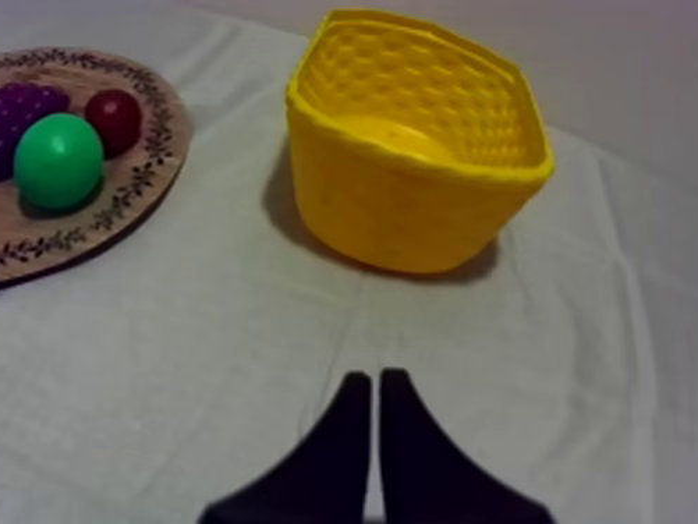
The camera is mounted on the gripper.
Q: What distance is the point at (x=601, y=375) from the camera at? Reply in plain English.
A: Estimated at 352 mm.
Q: Who's farther from the camera here, the point at (x=690, y=273) or the point at (x=518, y=435)? Reply in plain English.
A: The point at (x=690, y=273), I'd say.
Q: Which is farther from the spot the photo was taken from, the point at (x=14, y=28) or the point at (x=130, y=272)? Reply in plain English.
A: It would be the point at (x=14, y=28).
Q: Give me the range from the camera to the point at (x=665, y=325). Reply in plain English.
A: 406 mm from the camera.
